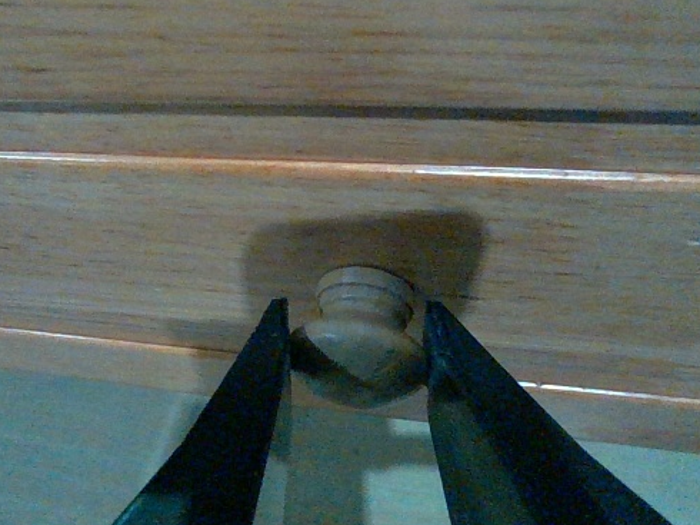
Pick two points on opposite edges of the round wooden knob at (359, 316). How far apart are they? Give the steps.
Physical size: about 2.3 cm
Edges: (359, 266), (359, 406)
Size in pixels = 406 - 266 = 140 px
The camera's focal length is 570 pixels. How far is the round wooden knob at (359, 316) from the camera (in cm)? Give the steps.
Depth = focal length * physical size / size in pixels = 570 * 2.3 / 140 = 9.4 cm
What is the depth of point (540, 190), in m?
0.082
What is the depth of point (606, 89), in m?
0.067
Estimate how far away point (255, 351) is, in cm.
8.0
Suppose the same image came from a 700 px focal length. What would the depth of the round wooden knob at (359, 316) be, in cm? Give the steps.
Depth = focal length * physical size / size in pixels = 700 * 2.3 / 140 = 11.5 cm
